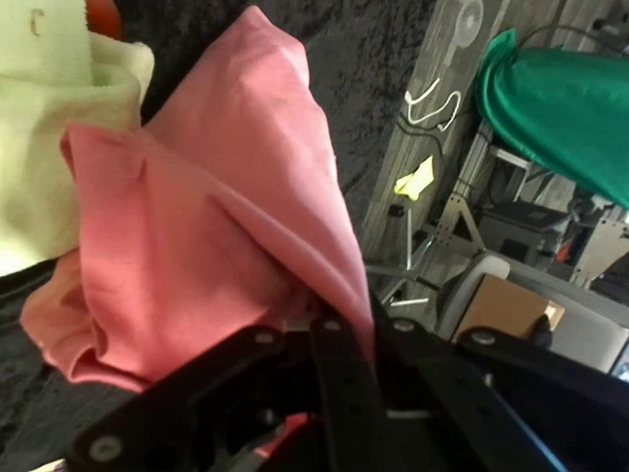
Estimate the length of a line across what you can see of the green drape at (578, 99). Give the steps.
Actual size ≈ 62.6 cm
Endpoints: (562, 175), (589, 53)
Apparent size = √((589 - 562)² + (175 - 53)²) = 125 px
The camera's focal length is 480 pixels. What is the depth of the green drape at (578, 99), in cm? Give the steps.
Depth = focal length · actual size / apparent size = 480 · 62.6 / 125 = 240.4 cm
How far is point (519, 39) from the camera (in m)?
2.843
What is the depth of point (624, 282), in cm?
291.5
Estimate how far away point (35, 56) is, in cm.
24.1
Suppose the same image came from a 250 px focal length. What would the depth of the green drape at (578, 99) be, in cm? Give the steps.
Depth = focal length · actual size / apparent size = 250 · 62.6 / 125 = 125.2 cm
